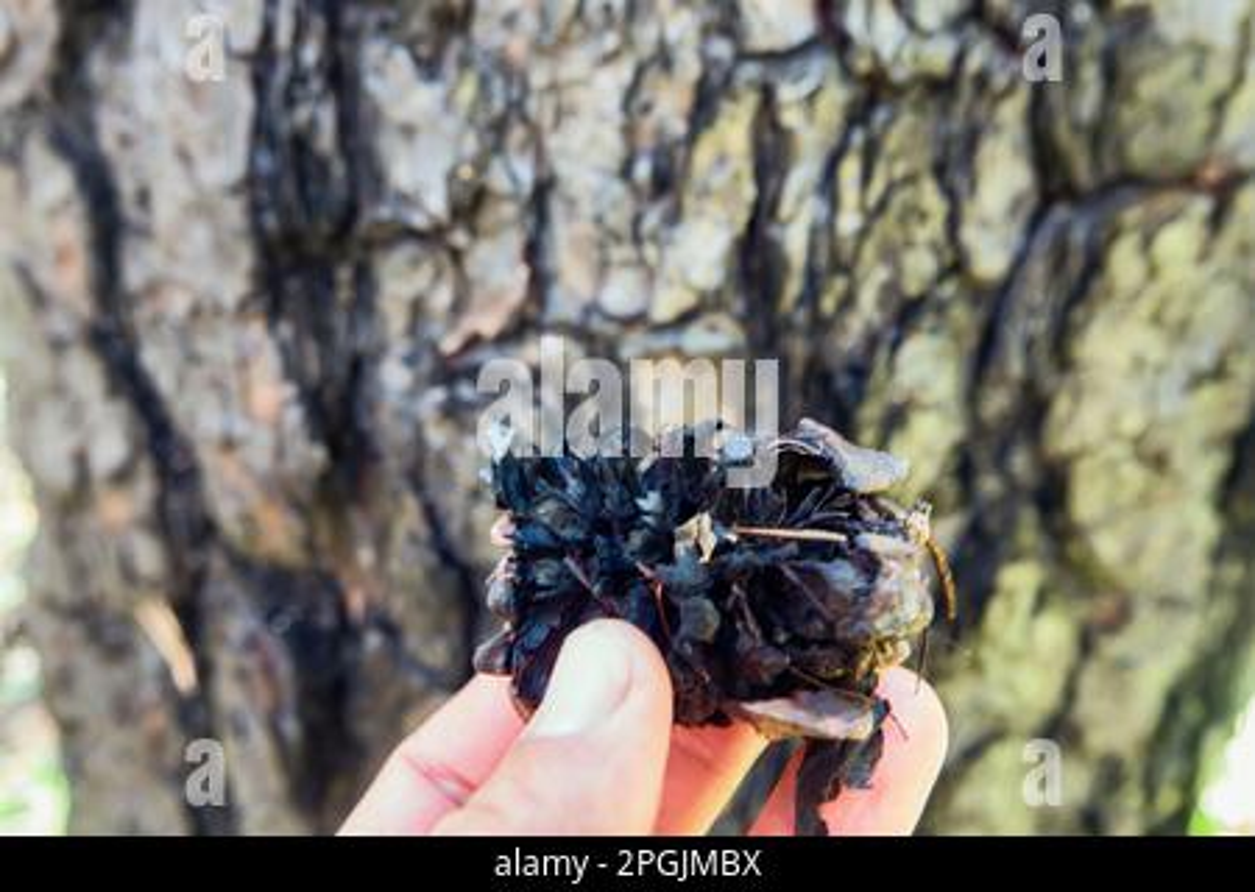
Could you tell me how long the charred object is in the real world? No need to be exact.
7 centimetres or so.
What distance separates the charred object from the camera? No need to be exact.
It's roughly 40 centimetres from the lens.
